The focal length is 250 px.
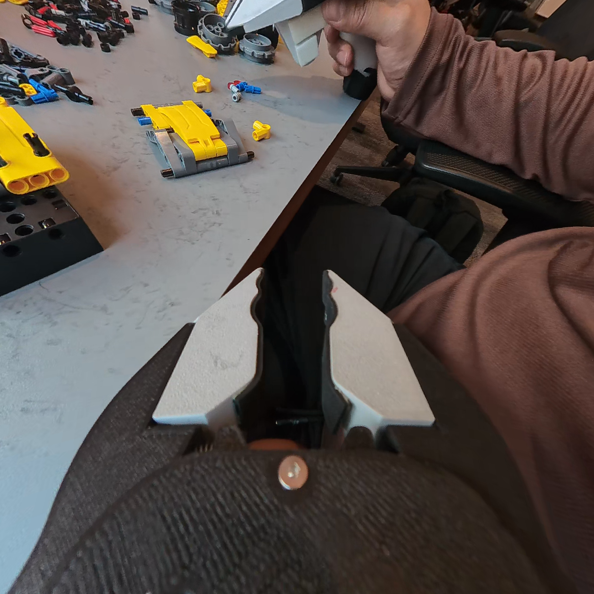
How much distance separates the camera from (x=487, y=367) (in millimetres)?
143

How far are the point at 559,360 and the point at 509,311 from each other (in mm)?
36

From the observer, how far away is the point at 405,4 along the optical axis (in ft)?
0.710

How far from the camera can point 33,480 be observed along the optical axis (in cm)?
8.8

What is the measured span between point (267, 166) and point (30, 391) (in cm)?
19.1

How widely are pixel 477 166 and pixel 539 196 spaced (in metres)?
0.064

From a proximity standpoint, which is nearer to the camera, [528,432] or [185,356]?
[185,356]

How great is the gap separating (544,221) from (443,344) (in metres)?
0.210

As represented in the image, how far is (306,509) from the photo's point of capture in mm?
45

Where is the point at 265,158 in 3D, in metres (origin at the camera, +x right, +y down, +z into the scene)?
(-0.026, -0.112, 0.203)

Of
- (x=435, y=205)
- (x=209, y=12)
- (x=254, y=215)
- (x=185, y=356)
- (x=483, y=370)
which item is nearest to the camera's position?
(x=185, y=356)

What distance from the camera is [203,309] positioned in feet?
0.432

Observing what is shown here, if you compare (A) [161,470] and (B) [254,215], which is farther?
(B) [254,215]

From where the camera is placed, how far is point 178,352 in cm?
8.1

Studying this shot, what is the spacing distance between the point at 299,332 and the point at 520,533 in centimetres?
19.5

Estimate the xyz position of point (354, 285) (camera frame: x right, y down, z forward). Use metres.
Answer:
(0.062, -0.013, 0.273)

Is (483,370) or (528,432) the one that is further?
(483,370)

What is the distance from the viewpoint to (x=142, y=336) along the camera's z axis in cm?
11.9

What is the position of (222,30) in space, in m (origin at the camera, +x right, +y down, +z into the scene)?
(-0.082, -0.291, 0.273)

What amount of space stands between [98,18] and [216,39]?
11.1cm

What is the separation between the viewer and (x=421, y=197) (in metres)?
0.673

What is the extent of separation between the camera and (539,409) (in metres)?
0.121

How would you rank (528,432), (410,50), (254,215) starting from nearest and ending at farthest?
(528,432) < (254,215) < (410,50)
